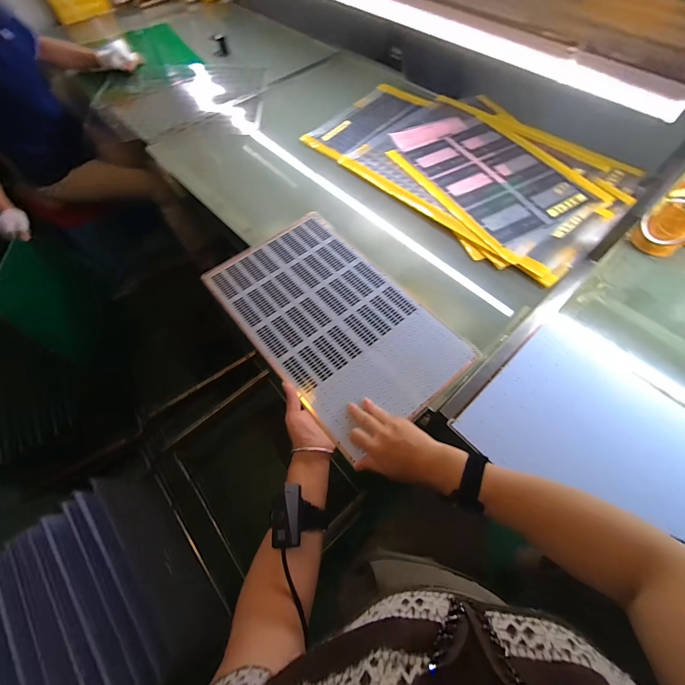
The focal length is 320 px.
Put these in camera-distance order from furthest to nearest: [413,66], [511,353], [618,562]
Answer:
[413,66] → [511,353] → [618,562]

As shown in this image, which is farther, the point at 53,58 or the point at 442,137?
the point at 53,58

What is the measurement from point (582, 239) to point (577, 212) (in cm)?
8.3

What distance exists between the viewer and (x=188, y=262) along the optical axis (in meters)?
1.43

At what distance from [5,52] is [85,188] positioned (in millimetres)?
372

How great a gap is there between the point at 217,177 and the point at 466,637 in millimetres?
1012

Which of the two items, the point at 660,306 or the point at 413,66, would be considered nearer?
the point at 660,306

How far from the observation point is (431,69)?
101.1cm

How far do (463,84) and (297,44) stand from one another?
1.829ft

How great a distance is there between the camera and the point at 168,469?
39.05 inches

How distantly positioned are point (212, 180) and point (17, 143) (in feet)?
2.61

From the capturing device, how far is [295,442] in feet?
1.57

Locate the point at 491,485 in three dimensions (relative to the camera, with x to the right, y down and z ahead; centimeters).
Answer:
(17.0, 16.3, 36.2)

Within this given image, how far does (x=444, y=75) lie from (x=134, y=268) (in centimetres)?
133.7

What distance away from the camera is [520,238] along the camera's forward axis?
0.70 meters

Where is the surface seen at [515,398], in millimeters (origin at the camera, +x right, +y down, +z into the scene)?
(295, 96, 540)

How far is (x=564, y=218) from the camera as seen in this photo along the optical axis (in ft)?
2.35

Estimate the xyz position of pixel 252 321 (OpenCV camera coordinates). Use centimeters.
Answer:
(-17.4, -4.2, 61.1)

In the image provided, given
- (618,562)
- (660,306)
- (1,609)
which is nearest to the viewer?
(618,562)

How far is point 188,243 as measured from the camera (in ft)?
4.61

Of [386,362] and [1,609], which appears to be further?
[1,609]

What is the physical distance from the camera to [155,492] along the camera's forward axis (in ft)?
3.12

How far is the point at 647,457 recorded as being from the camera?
1.916 ft
